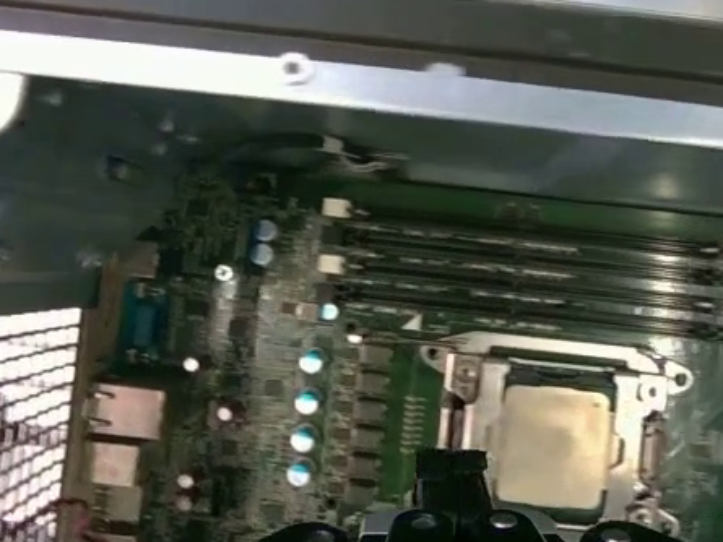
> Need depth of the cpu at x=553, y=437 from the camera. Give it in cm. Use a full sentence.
The range from the camera to the cpu at x=553, y=437 is 23.4 cm.
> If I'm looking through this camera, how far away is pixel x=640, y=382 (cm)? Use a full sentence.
The z-distance from the camera to pixel x=640, y=382 is 23.4 cm.
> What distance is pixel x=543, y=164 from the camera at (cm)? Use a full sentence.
From where the picture was taken, pixel x=543, y=164 is about 18.9 cm away.
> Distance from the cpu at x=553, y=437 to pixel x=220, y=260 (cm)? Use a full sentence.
The 3D distance between pixel x=220, y=260 and the cpu at x=553, y=437 comes to 14.0 cm.
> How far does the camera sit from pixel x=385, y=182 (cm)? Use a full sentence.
Pixel x=385, y=182 is at a depth of 24.3 cm.
